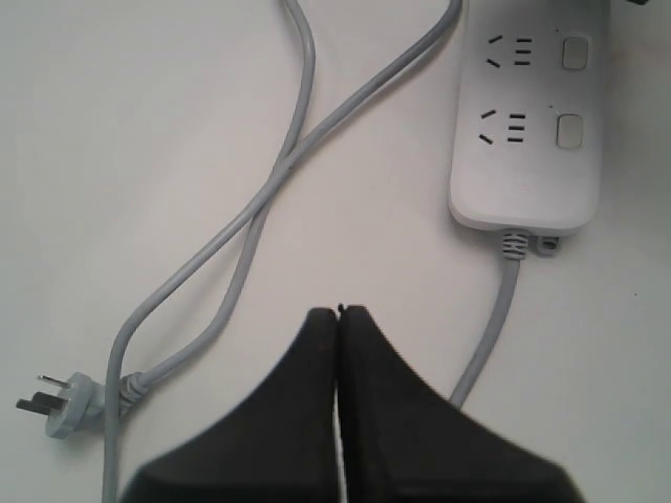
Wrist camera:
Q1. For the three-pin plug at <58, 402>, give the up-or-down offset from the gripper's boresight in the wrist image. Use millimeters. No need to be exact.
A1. Down: 121 mm

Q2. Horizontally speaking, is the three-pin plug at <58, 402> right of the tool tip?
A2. No

